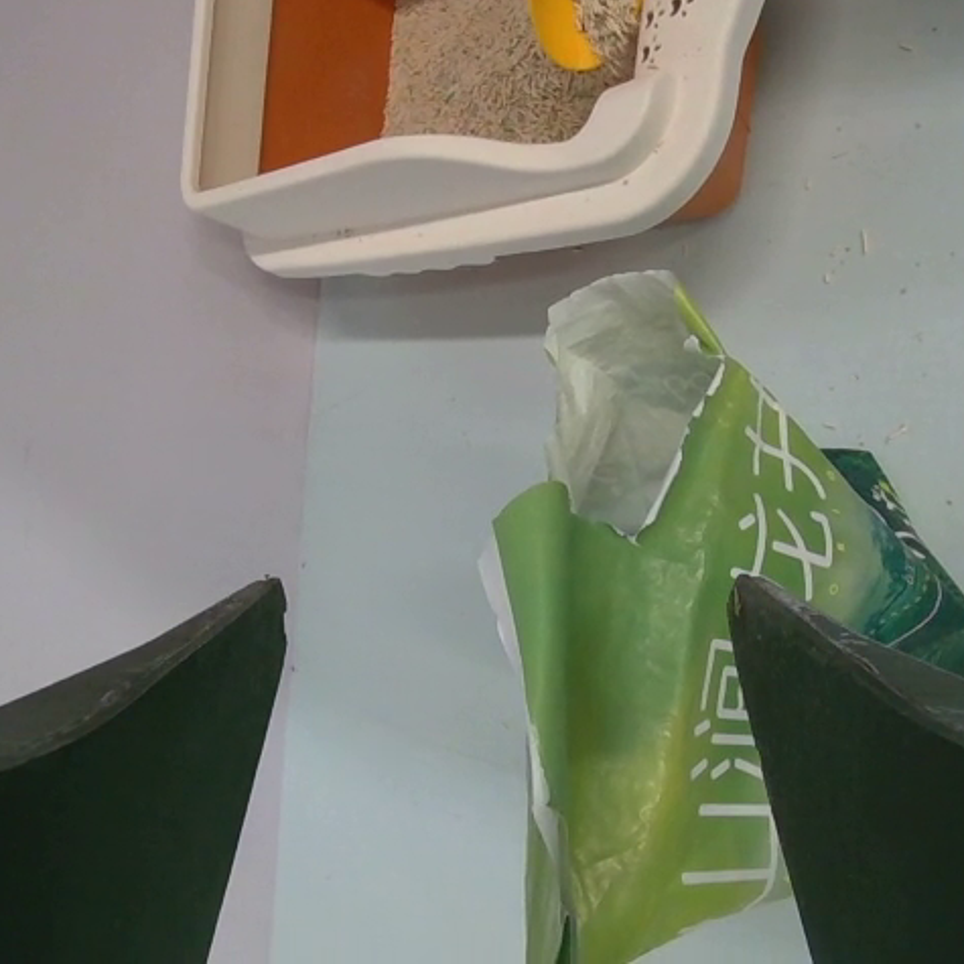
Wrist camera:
fingertip-to-green bag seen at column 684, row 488 lateral offset = 5.4 cm to the right
remaining stroke from the fingertips to the green bag = 7.2 cm
